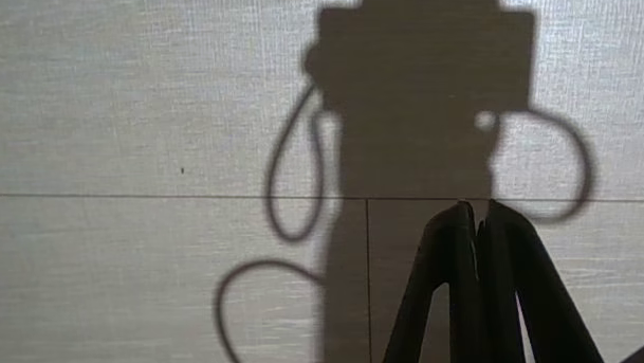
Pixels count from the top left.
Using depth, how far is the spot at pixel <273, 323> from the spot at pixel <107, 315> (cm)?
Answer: 11.9
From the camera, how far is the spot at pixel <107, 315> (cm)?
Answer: 50.6
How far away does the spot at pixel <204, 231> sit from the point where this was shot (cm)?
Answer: 47.4
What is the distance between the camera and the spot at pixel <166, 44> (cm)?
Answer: 44.1
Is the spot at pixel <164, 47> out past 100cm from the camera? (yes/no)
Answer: no
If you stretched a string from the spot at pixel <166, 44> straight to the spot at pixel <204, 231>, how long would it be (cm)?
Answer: 12.1
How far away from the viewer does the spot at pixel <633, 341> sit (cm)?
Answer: 45.4
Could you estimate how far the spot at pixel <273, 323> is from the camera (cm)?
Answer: 48.8
